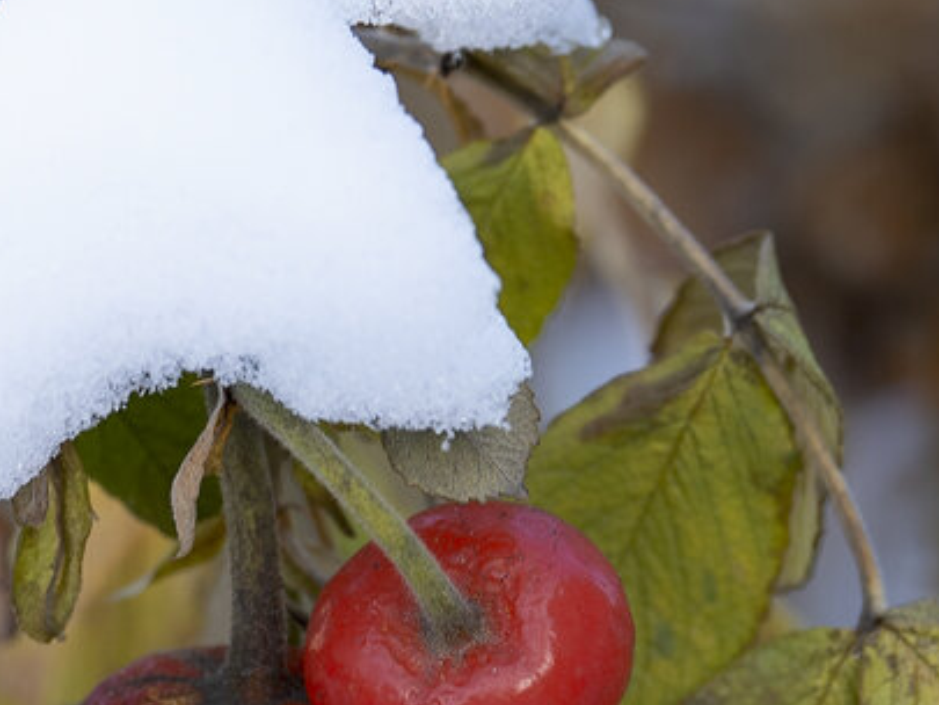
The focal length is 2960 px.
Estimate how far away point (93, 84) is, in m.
0.20
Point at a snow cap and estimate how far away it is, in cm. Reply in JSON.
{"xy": [105, 258], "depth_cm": 19.8}
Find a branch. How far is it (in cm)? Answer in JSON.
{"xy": [736, 323], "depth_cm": 22.9}
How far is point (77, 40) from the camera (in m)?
0.20
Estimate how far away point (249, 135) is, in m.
0.20
